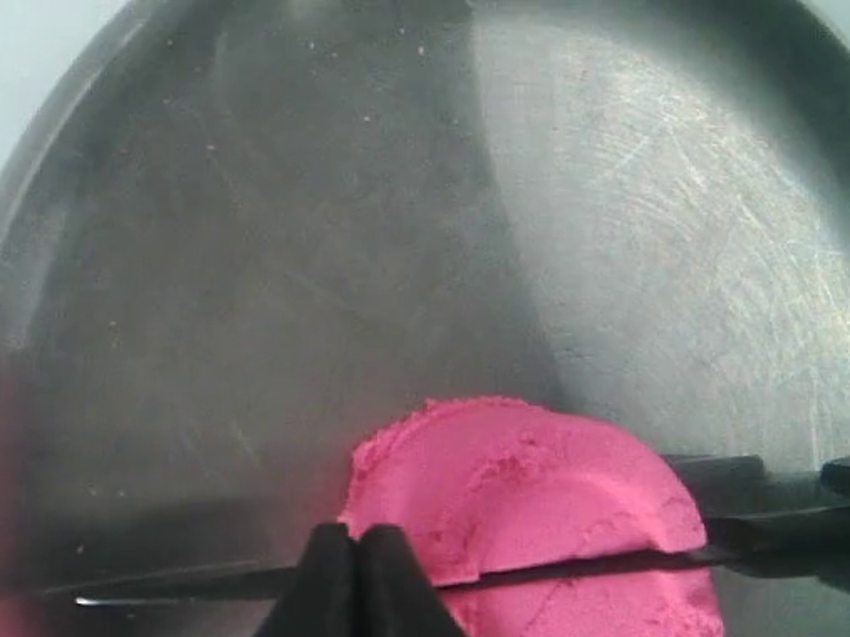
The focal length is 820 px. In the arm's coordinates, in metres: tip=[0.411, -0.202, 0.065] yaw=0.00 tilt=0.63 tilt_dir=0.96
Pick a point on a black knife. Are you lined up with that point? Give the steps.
Black knife: at (185, 584)
Spot straight below the gripper: (285, 563)
Error right in the image ≈ -0.018 m
Error up in the image ≈ -0.003 m
Image right, in the arm's axes = (cos(yaw), sin(yaw)) = (cos(0.00), sin(0.00)) = (1.000, 0.000)
Image up, in the arm's axes = (-sin(yaw), cos(yaw)) = (0.000, 1.000)
Move = error right × image right + error up × image up = -0.018 × (1.000, 0.000) + (-0.003) × (0.000, 1.000) = (-0.018, -0.003) m
New position = tip + move = (0.411, -0.202) + (-0.018, -0.003) = (0.393, -0.205) m
Length of the move = √((-0.018)² + (-0.003)²) = 0.018 m
Lined up (within 0.02 m)? 0.018 < 0.02, so yes
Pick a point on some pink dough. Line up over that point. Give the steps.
Pink dough: at (560, 636)
Spot straight below the gripper: (285, 563)
Error right in the image ≈ 0.038 m
Error up in the image ≈ -0.010 m
Image right, in the arm's axes = (cos(yaw), sin(yaw)) = (cos(0.00), sin(0.00)) = (1.000, 0.000)
Image up, in the arm's axes = (-sin(yaw), cos(yaw)) = (0.000, 1.000)
Move = error right × image right + error up × image up = 0.038 × (1.000, 0.000) + (-0.010) × (0.000, 1.000) = (0.038, -0.010) m
New position = tip + move = (0.411, -0.202) + (0.038, -0.010) = (0.449, -0.212) m
Length of the move = √(0.038² + (-0.010)²) = 0.039 m
Lined up before moving (within 0.02 m)? 0.039 ≥ 0.02, so no
